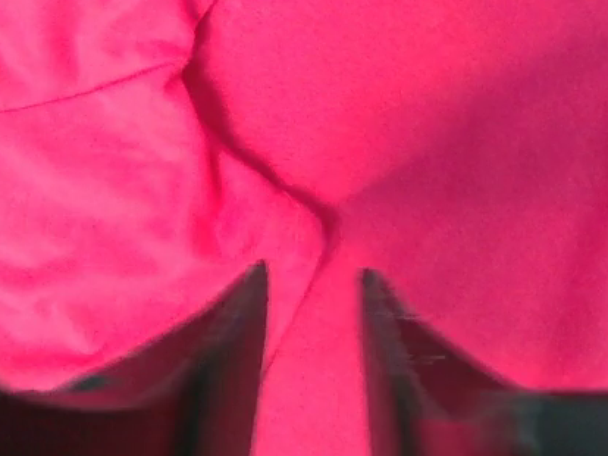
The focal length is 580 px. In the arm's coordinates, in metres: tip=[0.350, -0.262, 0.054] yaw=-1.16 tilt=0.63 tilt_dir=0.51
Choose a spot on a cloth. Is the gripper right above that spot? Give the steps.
Cloth: at (507, 83)
Going straight down, the gripper lands at: (328, 235)
Gap right in the image ≈ 0.052 m
Gap up in the image ≈ 0.049 m
Image right, in the arm's axes = (cos(yaw), sin(yaw)) = (cos(-1.16), sin(-1.16)) = (0.399, -0.917)
Image up, in the arm's axes = (-sin(yaw), cos(yaw)) = (0.917, 0.399)
Move = gap right × image right + gap up × image up = 0.052 × (0.399, -0.917) + 0.049 × (0.917, 0.399) = (0.066, -0.028) m
Goal = tip + move = (0.350, -0.262) + (0.066, -0.028) = (0.416, -0.290) m
Distance to move = √(0.066² + (-0.028)²) = 0.072 m
Lined up (within 0.02 m)? 0.072 ≥ 0.02, so no
